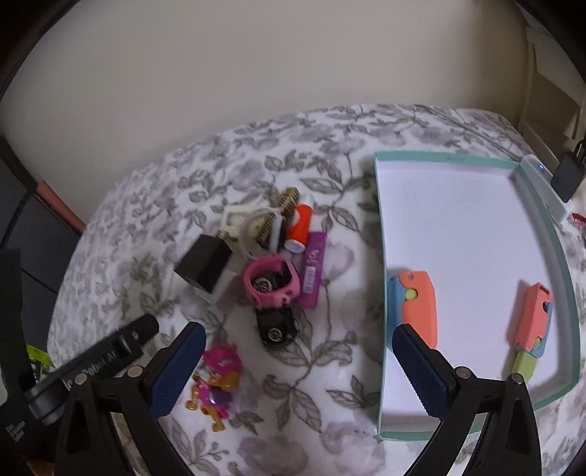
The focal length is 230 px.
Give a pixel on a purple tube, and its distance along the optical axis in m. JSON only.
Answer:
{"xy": [311, 274], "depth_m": 0.207}

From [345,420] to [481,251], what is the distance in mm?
205

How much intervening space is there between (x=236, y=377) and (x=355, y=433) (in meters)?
0.112

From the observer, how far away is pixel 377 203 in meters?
0.240

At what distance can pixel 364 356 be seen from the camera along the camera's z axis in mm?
170

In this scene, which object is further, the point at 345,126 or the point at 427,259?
the point at 345,126

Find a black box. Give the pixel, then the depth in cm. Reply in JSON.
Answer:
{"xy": [203, 269], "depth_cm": 19.4}

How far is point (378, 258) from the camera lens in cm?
20.9

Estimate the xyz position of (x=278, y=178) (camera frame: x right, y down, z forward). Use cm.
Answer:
(-2.7, -11.3, 30.5)

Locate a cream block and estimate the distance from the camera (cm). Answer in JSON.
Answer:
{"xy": [234, 219], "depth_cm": 25.8}

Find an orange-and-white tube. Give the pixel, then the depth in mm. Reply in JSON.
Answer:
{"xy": [299, 227], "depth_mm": 225}

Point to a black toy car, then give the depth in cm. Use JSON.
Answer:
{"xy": [277, 326], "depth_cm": 18.7}

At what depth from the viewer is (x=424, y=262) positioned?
0.189 meters

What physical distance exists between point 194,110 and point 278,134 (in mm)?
263

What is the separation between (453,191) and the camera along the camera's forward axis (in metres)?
0.215

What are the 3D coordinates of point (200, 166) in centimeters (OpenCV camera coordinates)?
(-19.8, -18.6, 40.3)

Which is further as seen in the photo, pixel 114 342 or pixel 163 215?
pixel 163 215

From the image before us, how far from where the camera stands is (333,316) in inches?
7.64

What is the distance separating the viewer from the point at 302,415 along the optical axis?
0.516 ft

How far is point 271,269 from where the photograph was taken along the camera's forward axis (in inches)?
8.69

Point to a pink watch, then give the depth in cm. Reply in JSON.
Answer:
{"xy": [271, 282], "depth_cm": 20.0}

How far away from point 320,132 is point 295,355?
0.340m
